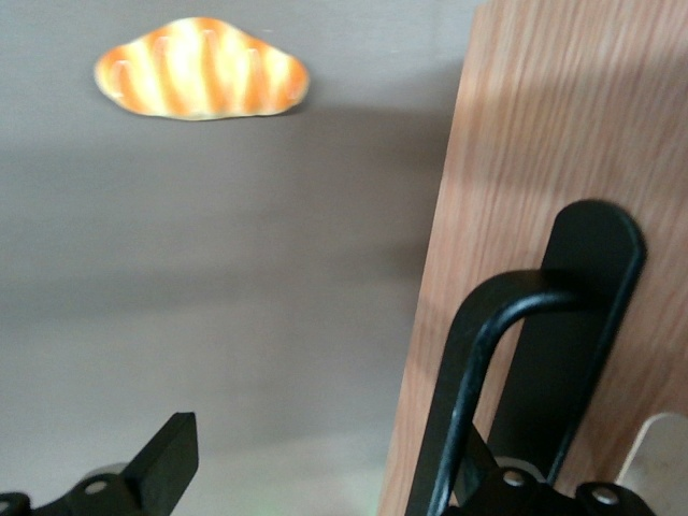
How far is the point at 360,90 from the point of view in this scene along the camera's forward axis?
32.7 cm

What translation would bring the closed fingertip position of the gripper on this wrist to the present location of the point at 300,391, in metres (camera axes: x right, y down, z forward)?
(-0.036, 0.078, 0.263)

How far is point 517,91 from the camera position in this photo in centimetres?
14.6

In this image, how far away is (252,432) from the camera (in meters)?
0.434

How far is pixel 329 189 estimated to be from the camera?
0.352 metres

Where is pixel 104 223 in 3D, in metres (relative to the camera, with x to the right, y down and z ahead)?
(-0.188, -0.032, 0.322)

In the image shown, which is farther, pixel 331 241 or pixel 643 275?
pixel 331 241

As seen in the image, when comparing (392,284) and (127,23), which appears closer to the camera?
(127,23)

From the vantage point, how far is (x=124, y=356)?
0.369 metres

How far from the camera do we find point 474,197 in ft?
0.544

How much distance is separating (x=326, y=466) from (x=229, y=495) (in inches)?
4.39

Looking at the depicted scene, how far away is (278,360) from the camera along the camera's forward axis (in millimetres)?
406

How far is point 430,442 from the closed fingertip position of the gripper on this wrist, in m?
0.054

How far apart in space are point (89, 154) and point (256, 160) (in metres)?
0.119

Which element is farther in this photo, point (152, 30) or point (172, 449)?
point (152, 30)

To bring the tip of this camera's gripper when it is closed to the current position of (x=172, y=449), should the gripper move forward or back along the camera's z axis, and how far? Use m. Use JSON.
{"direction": "back", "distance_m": 0.038}

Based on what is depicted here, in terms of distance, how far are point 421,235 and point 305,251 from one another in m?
0.109

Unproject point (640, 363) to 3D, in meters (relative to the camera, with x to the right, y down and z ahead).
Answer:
(0.075, 0.025, 0.105)

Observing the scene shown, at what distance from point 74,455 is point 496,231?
1.462 feet

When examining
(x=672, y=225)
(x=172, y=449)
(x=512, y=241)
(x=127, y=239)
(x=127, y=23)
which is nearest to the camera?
(x=672, y=225)

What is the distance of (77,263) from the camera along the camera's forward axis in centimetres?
32.9

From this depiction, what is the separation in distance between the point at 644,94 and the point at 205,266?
319mm

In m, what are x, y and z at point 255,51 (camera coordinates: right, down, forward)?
(-0.061, -0.142, 0.277)

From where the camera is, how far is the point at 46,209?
30.9cm

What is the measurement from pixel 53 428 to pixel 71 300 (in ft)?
0.447

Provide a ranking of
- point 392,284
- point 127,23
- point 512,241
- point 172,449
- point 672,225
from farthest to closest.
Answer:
point 392,284 > point 127,23 > point 512,241 > point 172,449 > point 672,225

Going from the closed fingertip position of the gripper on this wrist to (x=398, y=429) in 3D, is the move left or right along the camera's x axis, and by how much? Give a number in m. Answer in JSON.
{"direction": "right", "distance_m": 0.039}
